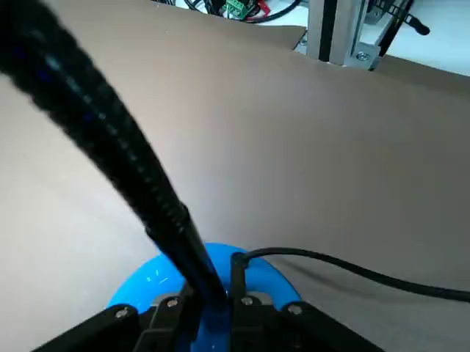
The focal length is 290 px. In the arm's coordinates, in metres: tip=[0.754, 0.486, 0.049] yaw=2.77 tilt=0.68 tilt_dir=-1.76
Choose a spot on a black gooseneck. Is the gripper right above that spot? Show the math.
Black gooseneck: pixel (158, 191)
Where the gripper would land: (220, 276)
Offset right in the image ≈ 0.010 m, ignoring height (the point only appears left of the landing spot because of the viewpoint)
Offset up in the image ≈ -0.006 m, ignoring height (the point only appears above the landing spot because of the viewpoint)
Image right, in the arm's axes = (cos(yaw), sin(yaw)) = (cos(2.77), sin(2.77)) = (-0.932, 0.363)
Image up, in the arm's axes = (-sin(yaw), cos(yaw)) = (-0.363, -0.932)
Move = offset right × image right + offset up × image up = 0.010 × (-0.932, 0.363) + (-0.006) × (-0.363, -0.932) = (-0.007, 0.009) m
Target = tip + move = (0.754, 0.486) + (-0.007, 0.009) = (0.747, 0.495) m
Length of the move = √((-0.007)² + 0.009²) = 0.011 m
Lined up (within 0.02 m)? 0.011 < 0.02, so yes
